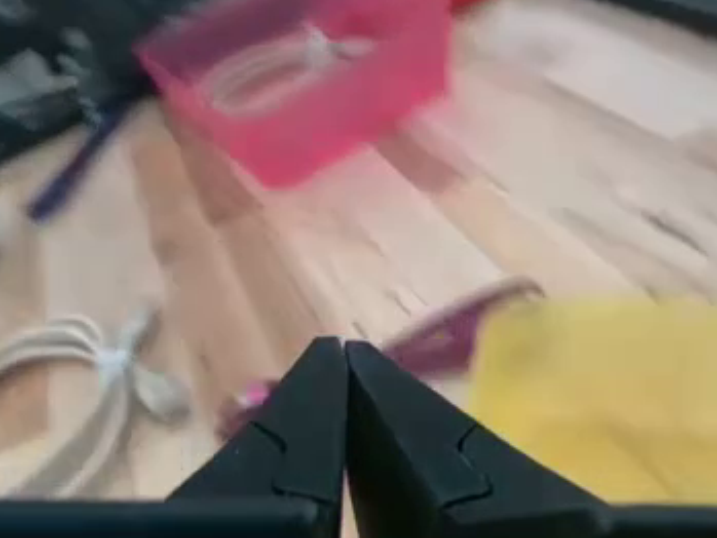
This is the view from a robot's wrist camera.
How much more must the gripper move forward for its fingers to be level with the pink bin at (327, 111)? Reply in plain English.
About 14.3 in.
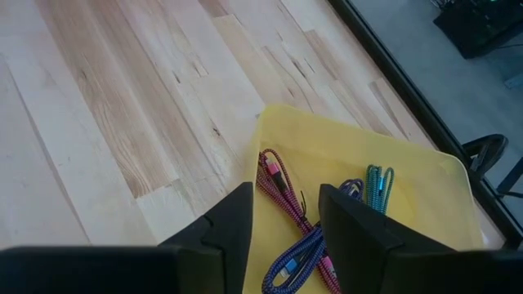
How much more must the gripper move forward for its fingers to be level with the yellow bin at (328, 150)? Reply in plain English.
About 6.8 in.
